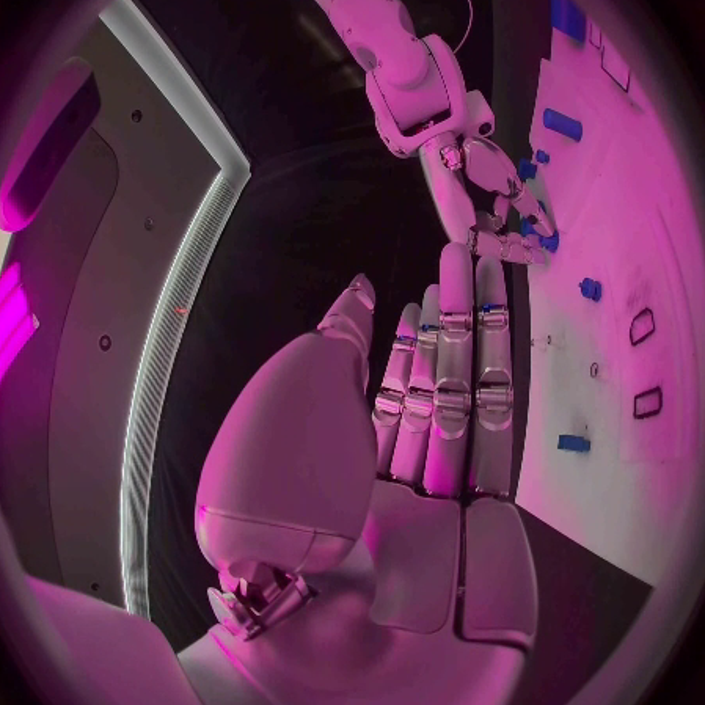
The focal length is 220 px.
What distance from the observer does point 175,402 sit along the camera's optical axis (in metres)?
0.938

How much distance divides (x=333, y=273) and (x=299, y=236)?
0.919 ft

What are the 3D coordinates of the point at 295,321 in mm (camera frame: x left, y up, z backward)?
(210, 94, -776)

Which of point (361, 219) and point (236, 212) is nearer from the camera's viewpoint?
point (361, 219)

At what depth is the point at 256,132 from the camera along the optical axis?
1068mm

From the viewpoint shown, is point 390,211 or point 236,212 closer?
point 390,211

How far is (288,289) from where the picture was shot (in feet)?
2.720

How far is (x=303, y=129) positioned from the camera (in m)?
1.005

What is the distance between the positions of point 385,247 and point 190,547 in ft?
4.472

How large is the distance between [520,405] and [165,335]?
1537 millimetres

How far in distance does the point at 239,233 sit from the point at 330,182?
2.018 ft

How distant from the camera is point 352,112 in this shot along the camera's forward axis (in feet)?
2.835

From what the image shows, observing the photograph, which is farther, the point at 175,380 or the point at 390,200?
the point at 175,380

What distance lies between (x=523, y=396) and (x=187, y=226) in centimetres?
167.7

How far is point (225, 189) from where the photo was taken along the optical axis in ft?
3.962

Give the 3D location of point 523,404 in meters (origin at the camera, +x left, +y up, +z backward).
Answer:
(-0.224, -0.054, -0.224)

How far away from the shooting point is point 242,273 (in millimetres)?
978

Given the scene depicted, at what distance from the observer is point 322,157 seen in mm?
998

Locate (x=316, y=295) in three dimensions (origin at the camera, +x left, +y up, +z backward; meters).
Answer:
(0.132, 0.167, -0.770)

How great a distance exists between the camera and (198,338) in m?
0.987

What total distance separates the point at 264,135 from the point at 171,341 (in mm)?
1226
